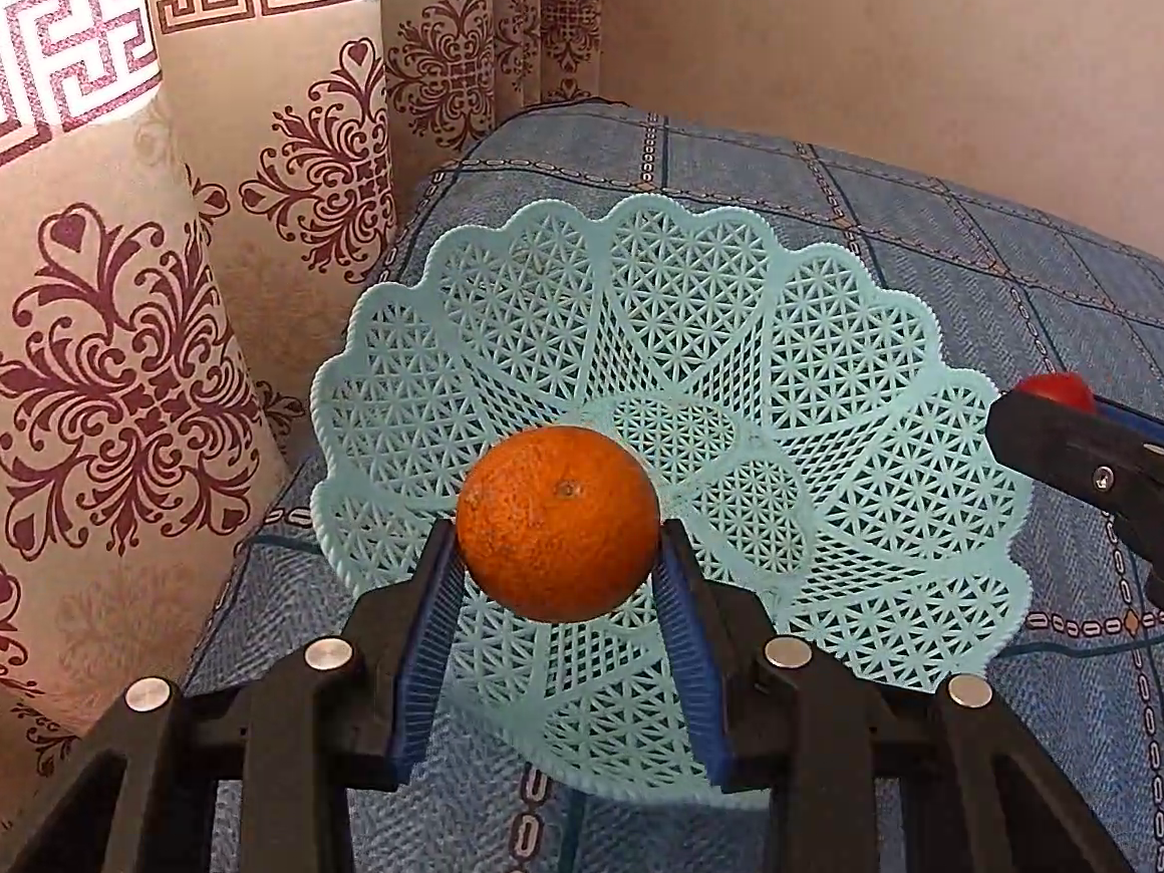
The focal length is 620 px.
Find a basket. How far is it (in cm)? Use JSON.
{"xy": [797, 416], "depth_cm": 22.5}
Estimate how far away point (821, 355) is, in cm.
22.7
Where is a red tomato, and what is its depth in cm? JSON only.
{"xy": [1070, 389], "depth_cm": 11.3}
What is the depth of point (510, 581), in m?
0.10
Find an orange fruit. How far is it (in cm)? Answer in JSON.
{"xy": [557, 521], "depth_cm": 10.1}
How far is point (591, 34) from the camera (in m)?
0.66
